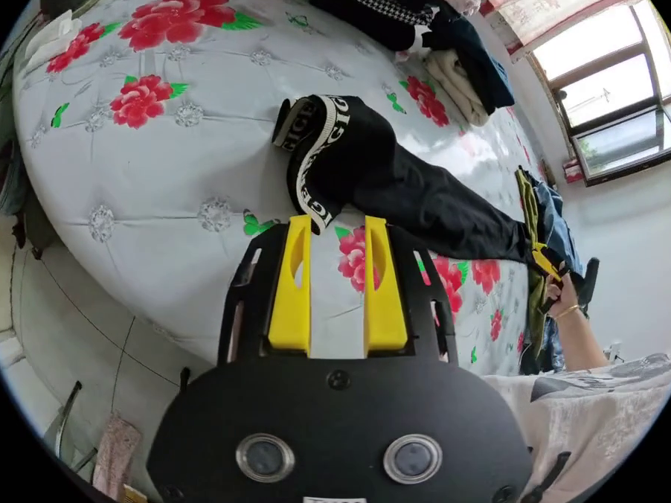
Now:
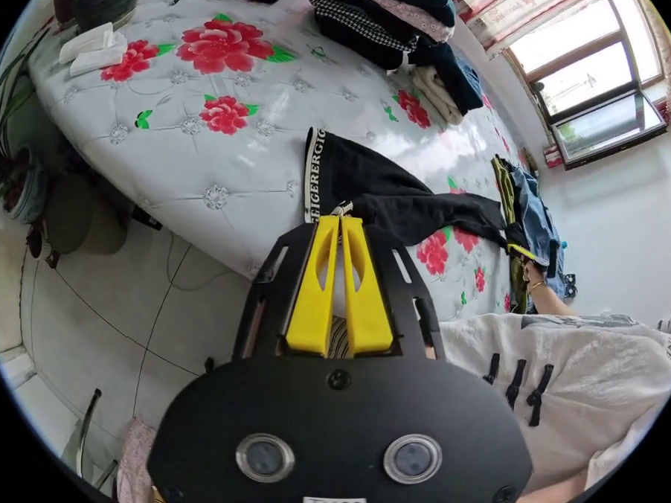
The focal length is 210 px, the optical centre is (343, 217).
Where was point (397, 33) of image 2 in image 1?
[406, 0]
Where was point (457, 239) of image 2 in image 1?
[475, 277]
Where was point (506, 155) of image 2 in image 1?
[528, 167]
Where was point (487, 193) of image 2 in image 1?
[510, 211]
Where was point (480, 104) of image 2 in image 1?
[509, 101]
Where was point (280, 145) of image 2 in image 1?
[205, 134]
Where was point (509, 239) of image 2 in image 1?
[529, 266]
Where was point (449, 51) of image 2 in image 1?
[473, 32]
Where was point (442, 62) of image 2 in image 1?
[465, 44]
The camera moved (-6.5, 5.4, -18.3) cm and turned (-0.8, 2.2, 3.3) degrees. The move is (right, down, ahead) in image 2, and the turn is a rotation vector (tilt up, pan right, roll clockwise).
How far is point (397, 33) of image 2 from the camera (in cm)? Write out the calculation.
Same point in image 1: (406, 0)
Lens distortion: too large to triangulate
Depth by eye ≈ 50.2 cm
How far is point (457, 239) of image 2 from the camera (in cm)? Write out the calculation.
Same point in image 1: (475, 277)
Lens distortion: too large to triangulate
Depth by eye ≈ 66.3 cm
